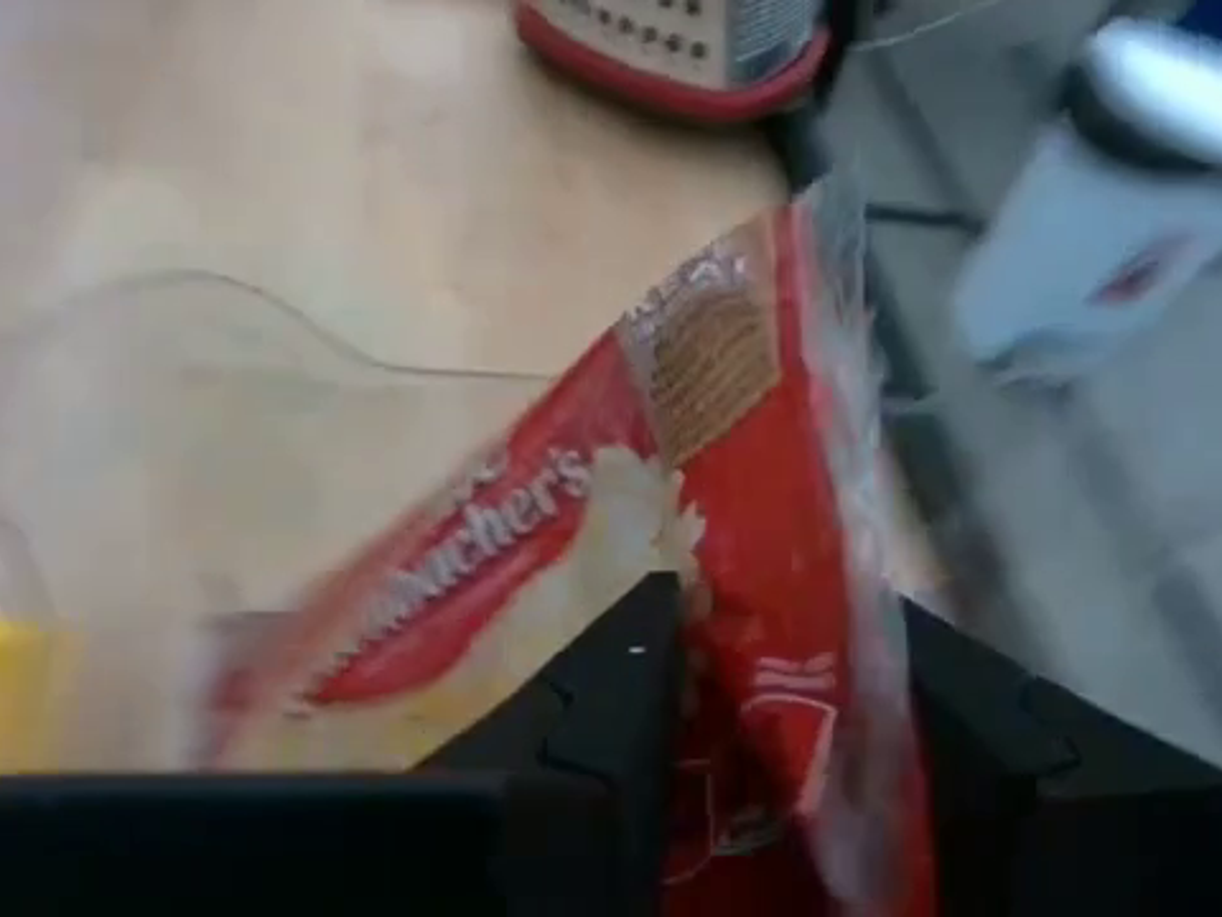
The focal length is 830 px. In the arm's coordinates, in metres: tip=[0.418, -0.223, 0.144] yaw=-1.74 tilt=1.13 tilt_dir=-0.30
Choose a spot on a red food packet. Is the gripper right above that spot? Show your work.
Red food packet: pixel (688, 462)
Where the gripper would land: (753, 605)
Offset right in the picture ~ -0.013 m
Offset up in the picture ~ 0.006 m
Picture right, in the arm's axes = (cos(yaw), sin(yaw)) = (cos(-1.74), sin(-1.74)) = (-0.168, -0.986)
Picture up, in the arm's axes = (-sin(yaw), cos(yaw)) = (0.986, -0.168)
Move = offset right * picture right + offset up * picture up = -0.013 * (-0.168, -0.986) + 0.006 * (0.986, -0.168) = (0.008, 0.012) m
Target = tip + move = (0.418, -0.223) + (0.008, 0.012) = (0.426, -0.211) m
Distance to move = sqrt(0.008**2 + 0.012**2) = 0.014 m
Lined up (within 0.02 m)? 0.014 < 0.02, so yes
